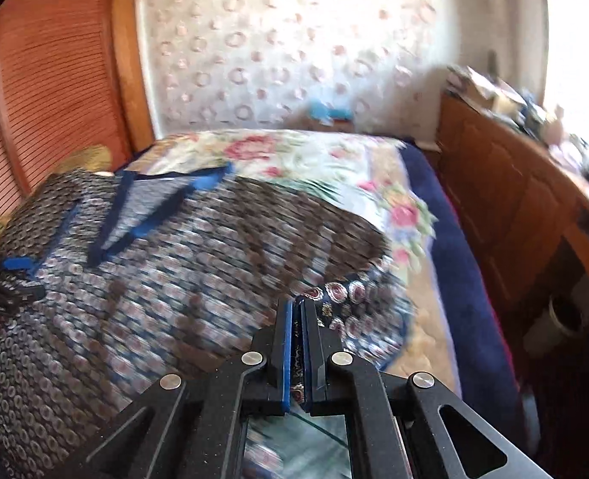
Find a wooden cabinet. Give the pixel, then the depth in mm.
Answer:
[509, 206], 920 mm

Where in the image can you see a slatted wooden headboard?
(41,78)

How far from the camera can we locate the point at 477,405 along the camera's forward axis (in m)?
0.321

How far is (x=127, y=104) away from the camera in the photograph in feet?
3.608

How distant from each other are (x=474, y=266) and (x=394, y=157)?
664 millimetres

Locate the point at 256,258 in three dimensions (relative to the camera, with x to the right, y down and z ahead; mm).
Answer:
(-35, 18, 243)

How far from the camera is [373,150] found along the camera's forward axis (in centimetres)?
114.4

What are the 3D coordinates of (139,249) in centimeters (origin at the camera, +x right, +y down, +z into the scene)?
(-17.8, 1.1, 27.0)

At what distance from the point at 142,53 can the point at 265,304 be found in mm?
2473

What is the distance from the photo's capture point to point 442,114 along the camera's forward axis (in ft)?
5.172

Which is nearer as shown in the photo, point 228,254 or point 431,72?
point 228,254

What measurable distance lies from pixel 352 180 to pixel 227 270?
2.563ft

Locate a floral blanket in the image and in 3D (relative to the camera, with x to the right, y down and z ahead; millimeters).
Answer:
(297, 159), at (10, -333, 1074)

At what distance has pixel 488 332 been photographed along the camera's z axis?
0.434 m

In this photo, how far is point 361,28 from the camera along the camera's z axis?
4.456 feet

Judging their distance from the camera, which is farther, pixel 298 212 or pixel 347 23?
pixel 347 23

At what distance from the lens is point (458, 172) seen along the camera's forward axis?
1.428 meters

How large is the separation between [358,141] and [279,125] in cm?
91.7

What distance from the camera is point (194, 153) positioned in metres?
1.179
